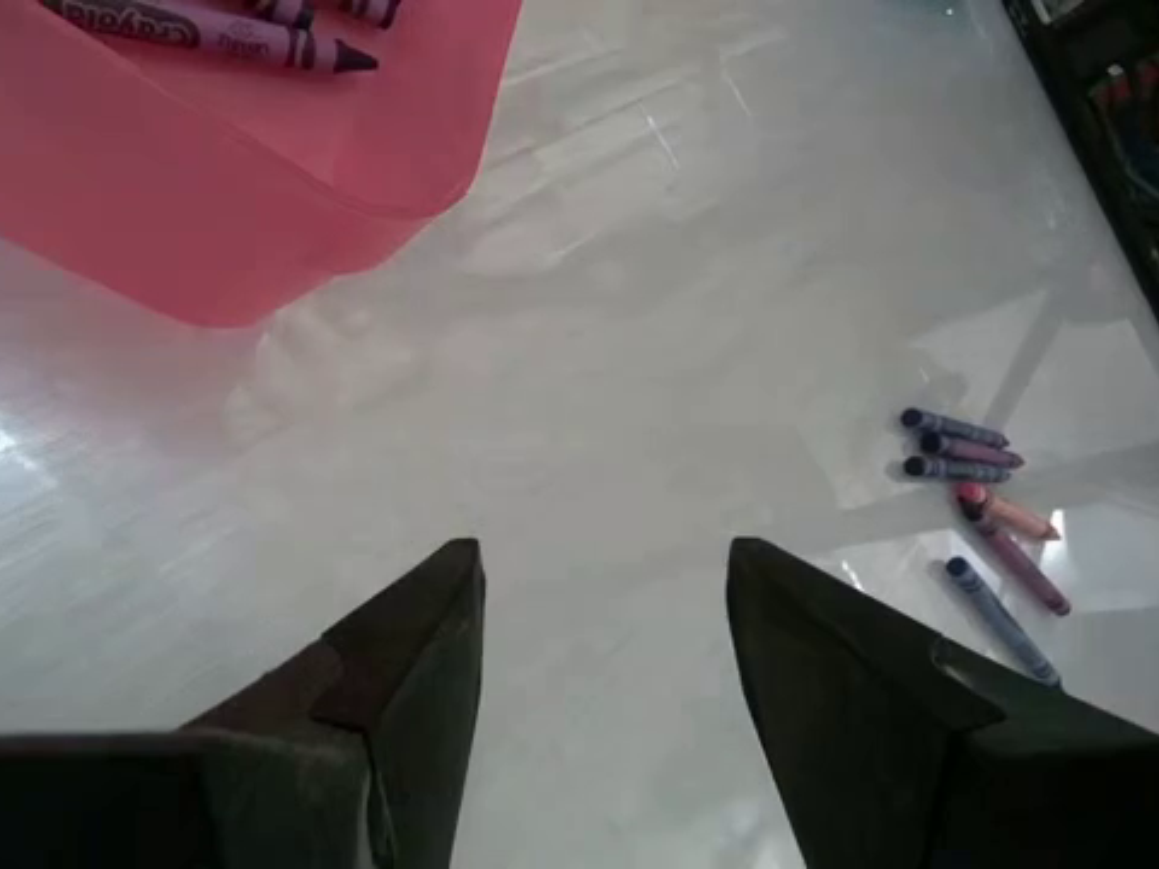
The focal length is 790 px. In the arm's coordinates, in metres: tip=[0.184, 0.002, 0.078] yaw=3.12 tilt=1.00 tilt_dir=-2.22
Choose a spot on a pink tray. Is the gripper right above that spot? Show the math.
Pink tray: pixel (213, 179)
Where the gripper would land: (337, 640)
Offset right in the picture ≈ -0.054 m
Offset up in the picture ≈ 0.055 m
Picture right, in the arm's axes = (cos(yaw), sin(yaw)) = (cos(3.12), sin(3.12)) = (-1.000, 0.022)
Picture up, in the arm's axes = (-sin(yaw), cos(yaw)) = (-0.022, -1.000)
Move = offset right × picture right + offset up × picture up = -0.054 × (-1.000, 0.022) + 0.055 × (-0.022, -1.000) = (0.053, -0.056) m
Target = tip + move = (0.184, 0.002) + (0.053, -0.056) = (0.237, -0.054) m
Length of the move = √(0.053² + (-0.056)²) = 0.077 m
Lined up (within 0.02 m)? 0.077 ≥ 0.02, so no
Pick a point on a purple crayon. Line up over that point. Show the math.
Purple crayon: pixel (336, 59)
Where the gripper would land: (337, 640)
Offset right in the picture ≈ -0.021 m
Offset up in the picture ≈ 0.138 m
Picture right, in the arm's axes = (cos(yaw), sin(yaw)) = (cos(3.12), sin(3.12)) = (-1.000, 0.022)
Picture up, in the arm's axes = (-sin(yaw), cos(yaw)) = (-0.022, -1.000)
Move = offset right × picture right + offset up × picture up = -0.021 × (-1.000, 0.022) + 0.138 × (-0.022, -1.000) = (0.018, -0.138) m
Target = tip + move = (0.184, 0.002) + (0.018, -0.138) = (0.202, -0.136) m
Length of the move = √(0.018² + (-0.138)²) = 0.139 m
Lined up before the move (within 0.02 m)? 0.139 ≥ 0.02, so no
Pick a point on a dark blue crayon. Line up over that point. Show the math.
Dark blue crayon: pixel (938, 469)
Where the gripper would land: (337, 640)
Offset right in the picture ≈ 0.288 m
Offset up in the picture ≈ 0.104 m
Picture right, in the arm's axes = (cos(yaw), sin(yaw)) = (cos(3.12), sin(3.12)) = (-1.000, 0.022)
Picture up, in the arm's axes = (-sin(yaw), cos(yaw)) = (-0.022, -1.000)
Move = offset right × picture right + offset up × picture up = 0.288 × (-1.000, 0.022) + 0.104 × (-0.022, -1.000) = (-0.290, -0.098) m
Target = tip + move = (0.184, 0.002) + (-0.290, -0.098) = (-0.106, -0.096) m
Length of the move = √((-0.290)² + (-0.098)²) = 0.306 m
Lined up before the move (within 0.02 m)? 0.306 ≥ 0.02, so no
